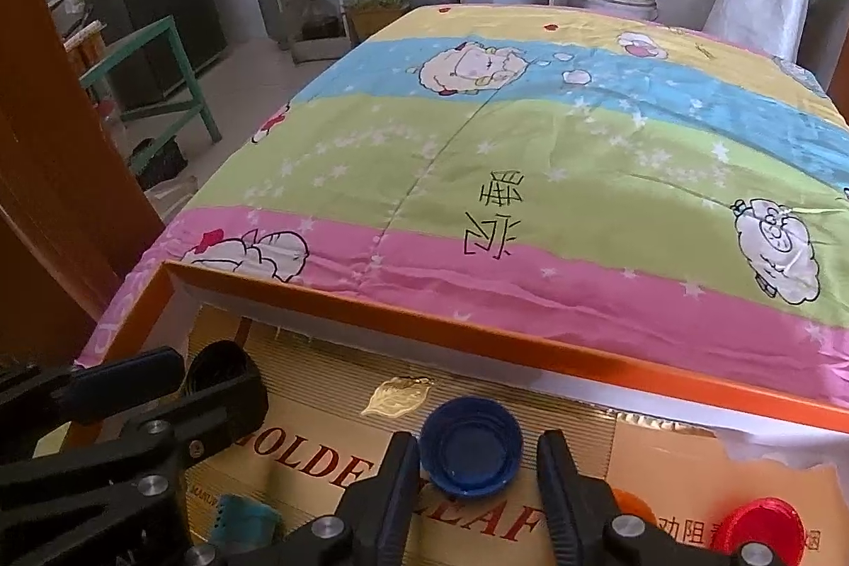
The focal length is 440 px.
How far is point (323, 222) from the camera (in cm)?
20.0
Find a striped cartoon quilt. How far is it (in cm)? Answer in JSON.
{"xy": [557, 177], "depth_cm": 20.7}
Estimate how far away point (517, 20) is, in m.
0.358
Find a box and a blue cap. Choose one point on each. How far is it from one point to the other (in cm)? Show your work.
Box: at (486, 333), depth ~ 12.3 cm
Blue cap: at (472, 444), depth ~ 12.3 cm
Gap in the image plane ~ 3.2 cm
Depth gap = 12.3 - 12.3 = 0.0 cm
Straight-line distance = sqrt(gap in the image plane**2 + depth gap**2) = sqrt(3.2**2 + 0.0**2) = 3.2 cm
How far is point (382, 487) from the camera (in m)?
0.093
